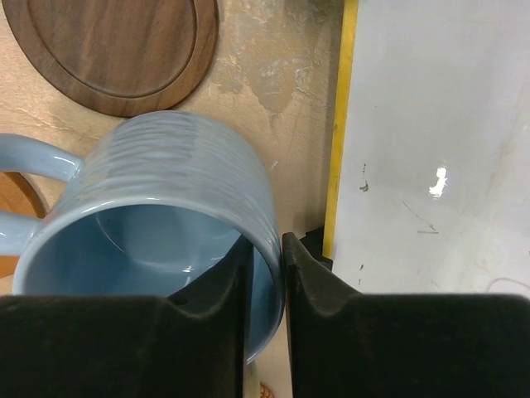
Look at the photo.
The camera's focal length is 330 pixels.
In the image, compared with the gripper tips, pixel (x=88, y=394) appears lower.
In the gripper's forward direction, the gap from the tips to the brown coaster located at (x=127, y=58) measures 0.066 m.
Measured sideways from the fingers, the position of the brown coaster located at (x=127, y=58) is 0.066 m left.
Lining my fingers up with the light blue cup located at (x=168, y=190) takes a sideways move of 0.030 m left.
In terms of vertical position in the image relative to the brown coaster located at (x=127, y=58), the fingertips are further down.
